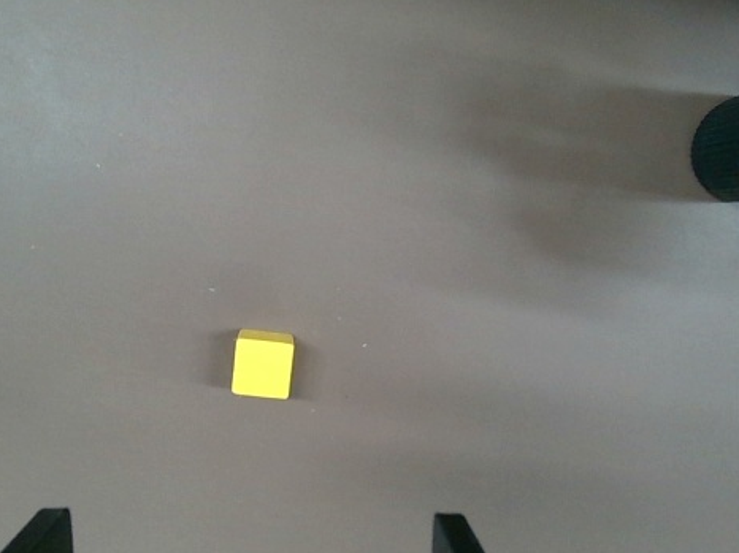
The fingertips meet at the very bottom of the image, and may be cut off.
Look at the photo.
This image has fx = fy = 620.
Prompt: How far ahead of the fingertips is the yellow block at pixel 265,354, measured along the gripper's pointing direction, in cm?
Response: Close to 36.2 cm.

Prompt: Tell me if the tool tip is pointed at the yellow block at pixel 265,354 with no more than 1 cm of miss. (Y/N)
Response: N.

